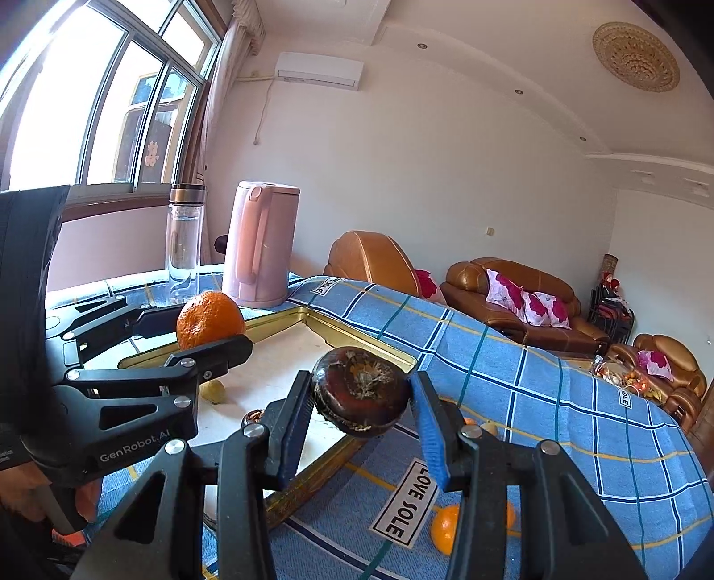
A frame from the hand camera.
Is the breadth of the dark brown round fruit smaller than 2 inches? yep
Is the dark brown round fruit or is the pink kettle the farther one from the camera? Reply in plain English. Out of the dark brown round fruit and the pink kettle, the one further from the camera is the pink kettle.
Along the viewing direction, how far away is the small orange at pixel (209, 316)? Round it. Reply in plain English. From the lens, the small orange at pixel (209, 316) is about 6 inches away.
